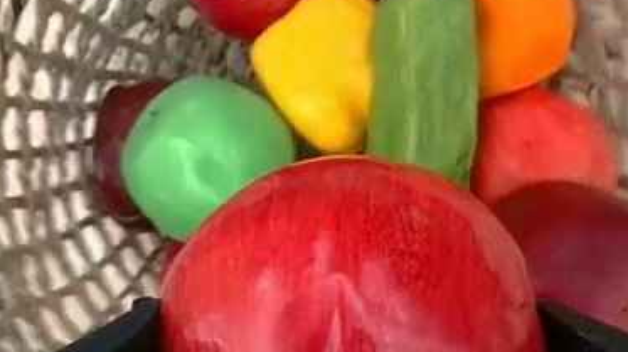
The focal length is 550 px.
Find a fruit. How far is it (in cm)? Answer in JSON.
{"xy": [546, 140], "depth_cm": 22.3}
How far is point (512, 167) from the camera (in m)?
0.223
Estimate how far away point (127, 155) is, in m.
0.258
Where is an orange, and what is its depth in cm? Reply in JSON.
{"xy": [527, 19], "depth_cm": 22.7}
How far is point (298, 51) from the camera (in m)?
0.258
